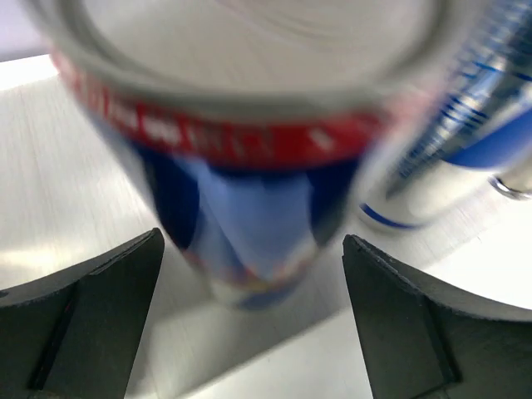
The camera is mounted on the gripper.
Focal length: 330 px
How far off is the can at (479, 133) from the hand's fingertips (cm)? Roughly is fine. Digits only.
10
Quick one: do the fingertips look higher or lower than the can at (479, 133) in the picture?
lower
